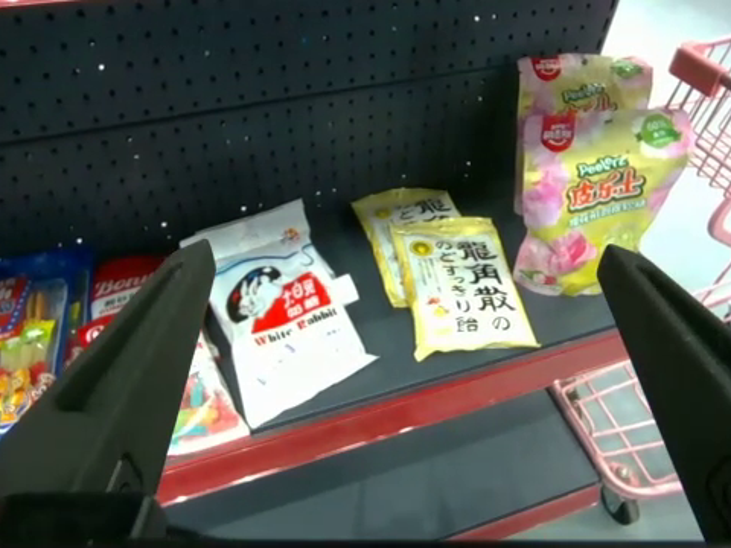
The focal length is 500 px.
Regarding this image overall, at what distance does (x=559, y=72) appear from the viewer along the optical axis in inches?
22.96

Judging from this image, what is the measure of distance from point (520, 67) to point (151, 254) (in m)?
0.493

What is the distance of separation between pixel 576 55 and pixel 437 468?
2.114 feet

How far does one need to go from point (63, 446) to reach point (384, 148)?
0.589 metres

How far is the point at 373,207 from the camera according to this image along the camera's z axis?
648mm

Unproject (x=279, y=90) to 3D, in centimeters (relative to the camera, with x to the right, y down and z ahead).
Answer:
(-9.2, -19.6, 53.9)

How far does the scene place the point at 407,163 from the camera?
0.655 m

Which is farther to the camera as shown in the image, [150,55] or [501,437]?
[501,437]

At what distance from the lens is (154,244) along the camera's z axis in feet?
2.017

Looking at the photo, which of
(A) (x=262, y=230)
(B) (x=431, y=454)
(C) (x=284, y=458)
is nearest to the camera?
(C) (x=284, y=458)

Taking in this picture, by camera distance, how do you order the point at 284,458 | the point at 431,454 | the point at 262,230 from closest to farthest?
the point at 284,458
the point at 262,230
the point at 431,454

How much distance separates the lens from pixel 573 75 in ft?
1.924

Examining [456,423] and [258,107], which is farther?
[456,423]

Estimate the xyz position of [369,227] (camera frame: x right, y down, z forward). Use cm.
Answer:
(0.5, -5.7, 62.5)

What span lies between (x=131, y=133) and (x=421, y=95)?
0.323 meters

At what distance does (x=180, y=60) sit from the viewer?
49.0 centimetres

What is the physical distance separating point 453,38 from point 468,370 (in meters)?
0.366

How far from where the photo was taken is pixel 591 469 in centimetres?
82.6

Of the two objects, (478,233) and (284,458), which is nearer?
(284,458)

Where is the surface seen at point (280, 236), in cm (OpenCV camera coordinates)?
(-9.5, -4.1, 56.4)

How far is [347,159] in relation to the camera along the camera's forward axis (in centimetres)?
62.2

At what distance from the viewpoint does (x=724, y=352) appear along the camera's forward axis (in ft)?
0.298

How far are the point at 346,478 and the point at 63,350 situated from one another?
494mm
